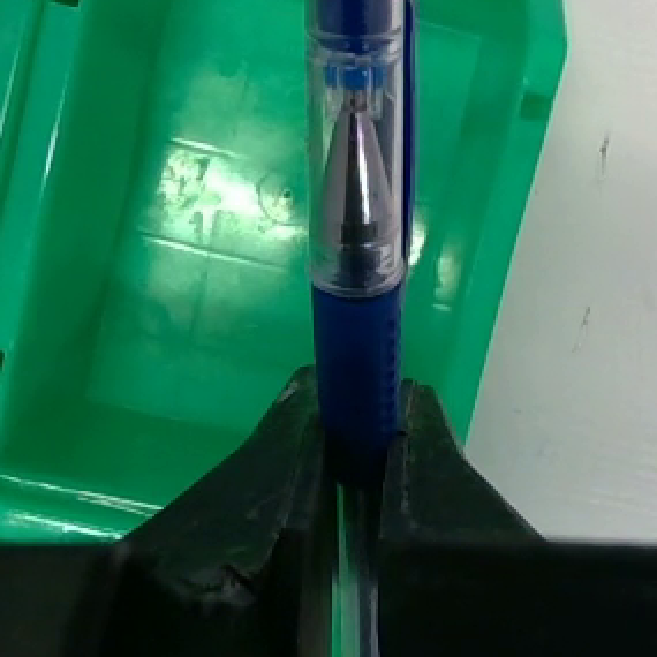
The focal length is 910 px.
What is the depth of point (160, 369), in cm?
28.9
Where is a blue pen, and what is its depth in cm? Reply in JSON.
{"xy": [363, 10], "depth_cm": 8.5}
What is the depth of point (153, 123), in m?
0.280
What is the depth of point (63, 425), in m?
0.251
